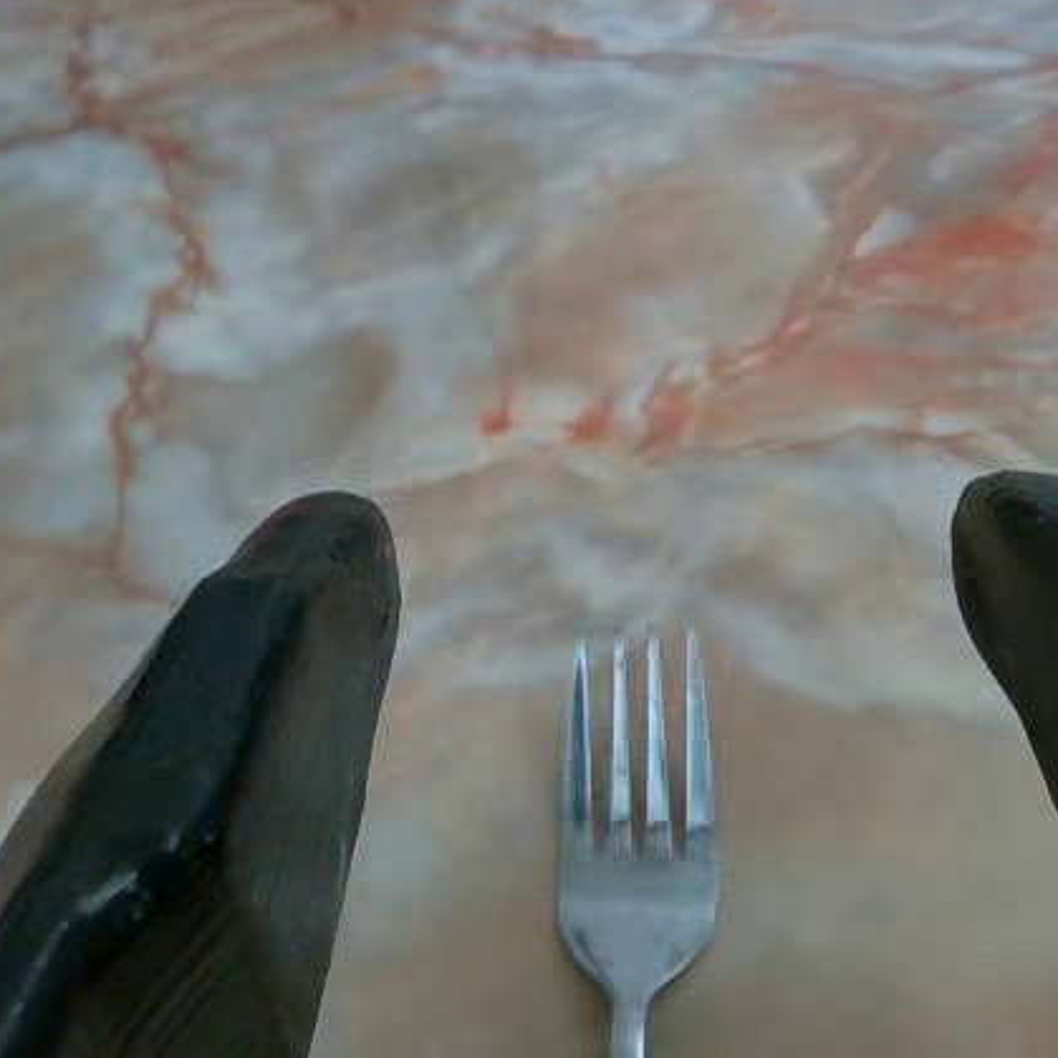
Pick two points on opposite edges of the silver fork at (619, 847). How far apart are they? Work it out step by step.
Actual span ~ 2.3 cm
Edges: (561, 847), (715, 847)
Span in pixels = 715 - 561 = 154 px
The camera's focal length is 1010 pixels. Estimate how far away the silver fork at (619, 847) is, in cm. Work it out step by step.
Distance from the camera = focal length * actual span / span in pixels = 1010 * 2.3 / 154 = 15.1 cm
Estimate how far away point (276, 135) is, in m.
0.413
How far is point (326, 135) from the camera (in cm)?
40.6
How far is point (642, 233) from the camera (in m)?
0.307
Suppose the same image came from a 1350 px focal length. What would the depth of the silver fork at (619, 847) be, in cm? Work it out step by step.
Distance from the camera = focal length * actual span / span in pixels = 1350 * 2.3 / 154 = 20.2 cm
